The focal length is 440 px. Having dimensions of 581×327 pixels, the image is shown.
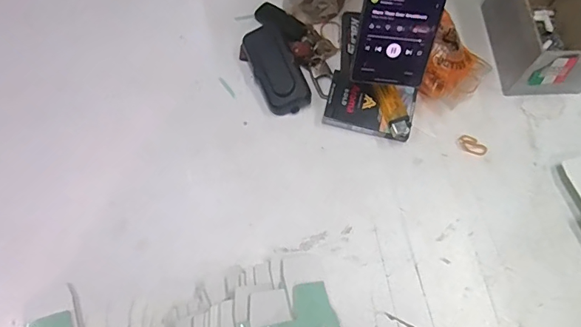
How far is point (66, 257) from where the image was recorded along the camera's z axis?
44.3 centimetres

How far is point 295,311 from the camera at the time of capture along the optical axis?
1.326ft

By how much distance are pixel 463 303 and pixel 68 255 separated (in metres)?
0.396

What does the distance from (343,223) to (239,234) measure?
10.8cm

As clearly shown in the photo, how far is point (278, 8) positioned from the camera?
0.550 metres

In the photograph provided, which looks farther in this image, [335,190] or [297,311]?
[335,190]

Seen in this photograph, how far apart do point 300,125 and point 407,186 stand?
5.38 inches

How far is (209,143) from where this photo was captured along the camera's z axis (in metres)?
0.494

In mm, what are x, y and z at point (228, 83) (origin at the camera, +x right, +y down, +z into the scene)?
(-73, -94, 517)

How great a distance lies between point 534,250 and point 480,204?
0.226 feet

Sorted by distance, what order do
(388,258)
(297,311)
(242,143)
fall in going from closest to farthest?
(297,311) < (388,258) < (242,143)

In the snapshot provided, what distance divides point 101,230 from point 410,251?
31.9 centimetres

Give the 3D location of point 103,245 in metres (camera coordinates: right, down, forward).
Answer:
(-0.190, 0.083, 0.446)

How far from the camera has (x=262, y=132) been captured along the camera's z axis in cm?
49.8

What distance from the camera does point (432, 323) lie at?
1.386 ft

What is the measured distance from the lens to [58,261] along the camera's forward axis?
0.440 metres

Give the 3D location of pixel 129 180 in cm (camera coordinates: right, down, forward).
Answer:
(-17.8, 1.8, 48.6)

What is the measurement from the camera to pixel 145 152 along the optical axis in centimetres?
49.9

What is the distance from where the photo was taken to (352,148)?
49.4 centimetres

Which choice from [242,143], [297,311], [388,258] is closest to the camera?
[297,311]

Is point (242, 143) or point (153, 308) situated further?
point (242, 143)

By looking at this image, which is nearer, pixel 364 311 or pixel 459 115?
pixel 364 311

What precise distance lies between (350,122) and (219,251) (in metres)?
0.199
